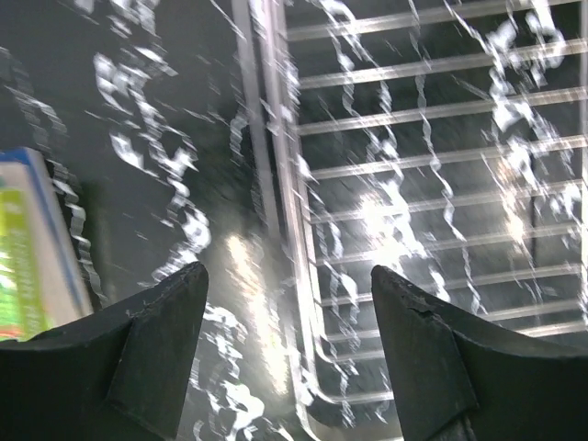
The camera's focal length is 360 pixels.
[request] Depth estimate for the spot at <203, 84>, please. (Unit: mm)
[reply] 252 mm.
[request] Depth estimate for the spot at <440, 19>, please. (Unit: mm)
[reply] 248 mm.
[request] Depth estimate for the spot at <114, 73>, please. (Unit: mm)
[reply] 249 mm.
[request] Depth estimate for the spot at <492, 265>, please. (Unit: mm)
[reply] 280 mm.
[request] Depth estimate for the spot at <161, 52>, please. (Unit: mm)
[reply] 248 mm.
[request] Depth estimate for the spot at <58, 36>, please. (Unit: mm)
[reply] 244 mm.
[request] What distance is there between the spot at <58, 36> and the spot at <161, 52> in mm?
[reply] 71 mm.
